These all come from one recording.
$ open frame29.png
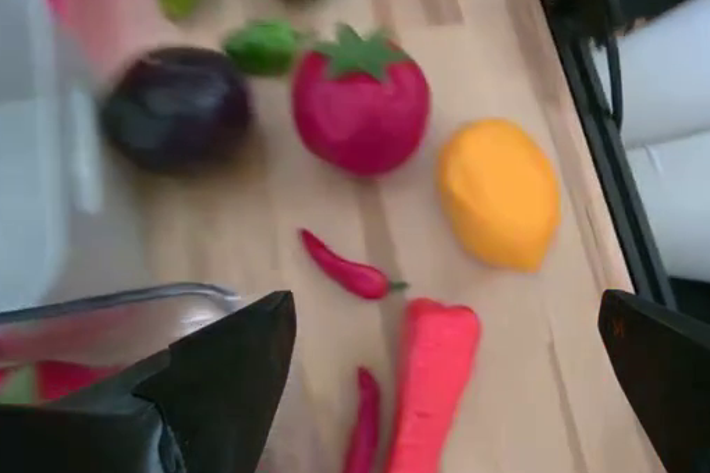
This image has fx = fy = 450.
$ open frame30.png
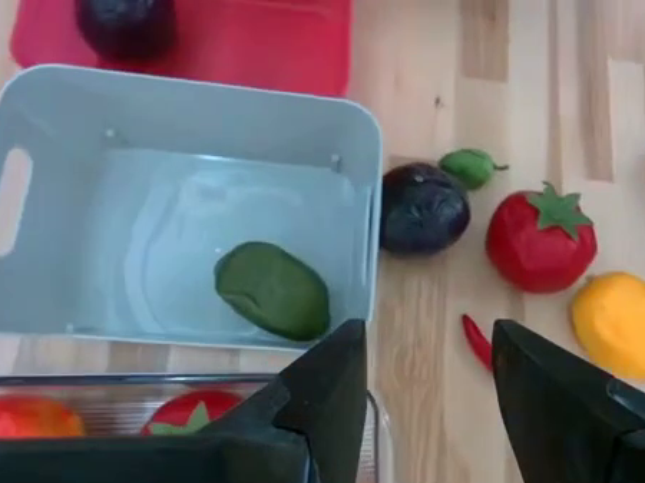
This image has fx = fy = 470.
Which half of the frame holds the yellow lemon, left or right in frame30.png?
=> right
